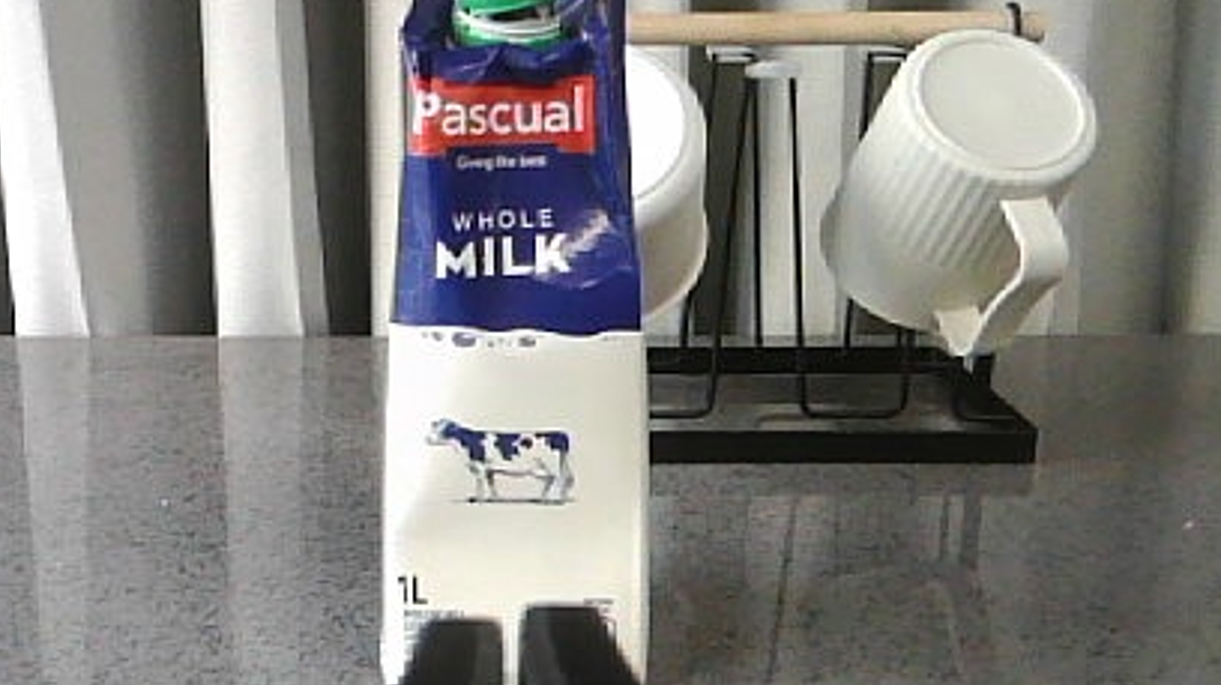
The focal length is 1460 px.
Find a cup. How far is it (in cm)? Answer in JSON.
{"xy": [944, 243], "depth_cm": 55.4}
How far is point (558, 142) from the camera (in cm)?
37.6
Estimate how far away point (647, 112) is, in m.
0.539
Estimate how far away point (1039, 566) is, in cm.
50.2
